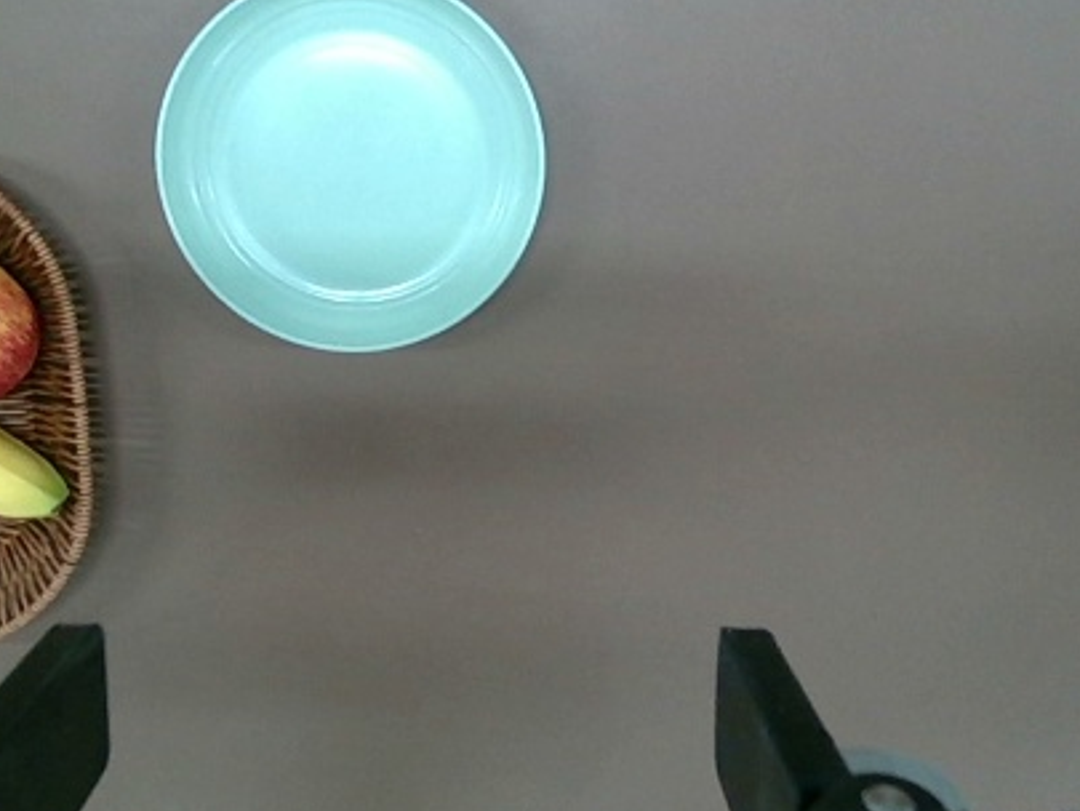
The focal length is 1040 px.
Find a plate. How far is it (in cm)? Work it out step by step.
Position in the image: (350, 129)
Edge pixels: (212, 20), (489, 297)
Span in pixels = sqrt((489 - 212)^2 + (297 - 20)^2) = 392 px
True span ≈ 20.0 cm
Depth = focal length * true span / span in pixels = 1040 * 20.0 / 392 = 53.1 cm
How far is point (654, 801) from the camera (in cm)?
62.5
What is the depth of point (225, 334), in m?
0.570
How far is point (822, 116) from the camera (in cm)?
55.8
